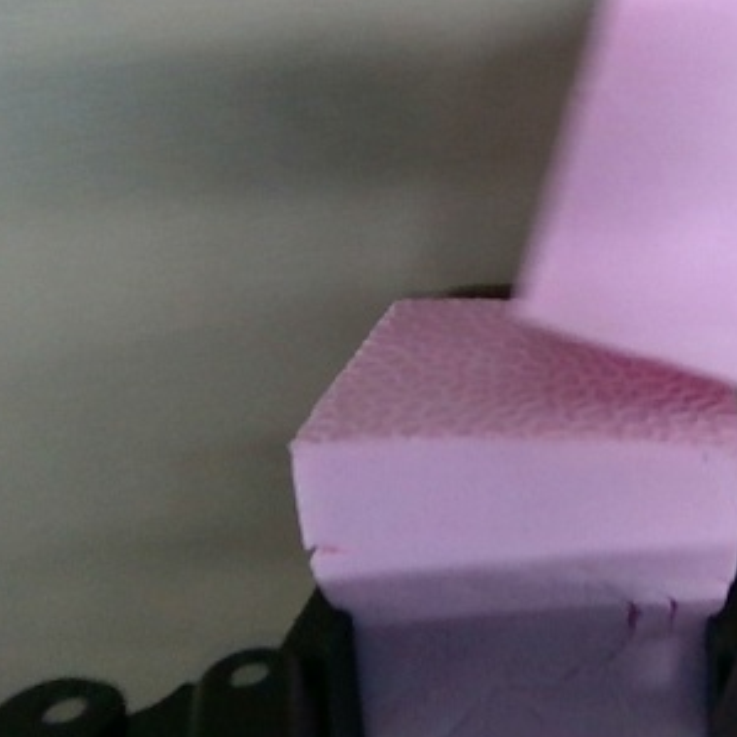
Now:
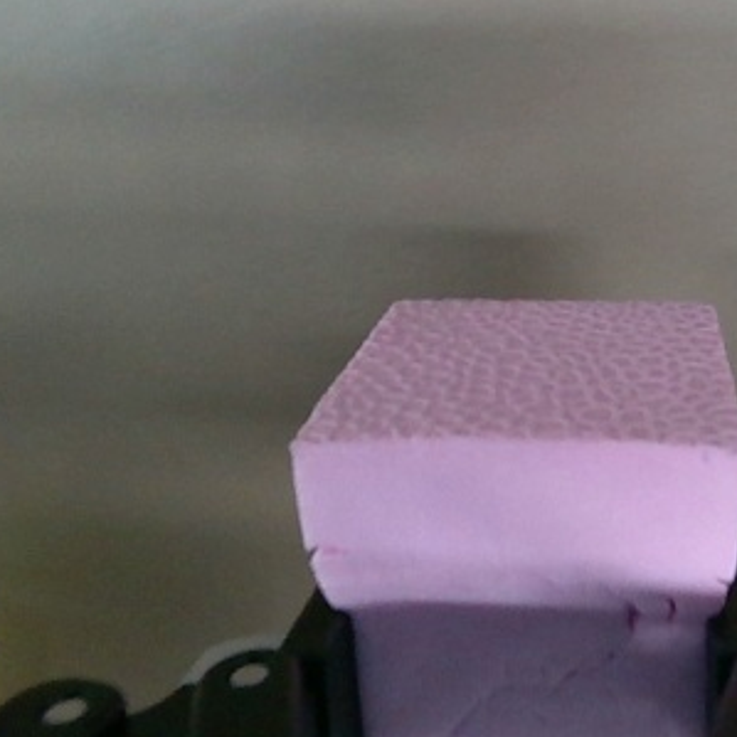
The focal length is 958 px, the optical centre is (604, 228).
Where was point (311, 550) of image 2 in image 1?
moved
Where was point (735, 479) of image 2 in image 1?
moved
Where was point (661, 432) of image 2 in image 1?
moved
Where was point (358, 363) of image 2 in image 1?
moved
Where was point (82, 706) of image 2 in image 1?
on the gripper
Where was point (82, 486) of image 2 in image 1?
out of view
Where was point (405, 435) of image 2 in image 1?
moved
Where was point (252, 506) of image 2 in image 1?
out of view
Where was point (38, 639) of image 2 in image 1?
out of view
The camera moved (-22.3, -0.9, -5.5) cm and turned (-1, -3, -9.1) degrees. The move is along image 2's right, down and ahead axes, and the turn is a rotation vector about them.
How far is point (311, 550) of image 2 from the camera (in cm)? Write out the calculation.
Same point in image 1: it moved, so can't triangulate
Estimated depth ≈ 12.2 cm
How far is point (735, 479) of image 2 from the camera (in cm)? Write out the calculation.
Same point in image 1: it moved, so can't triangulate
Estimated depth ≈ 11.8 cm
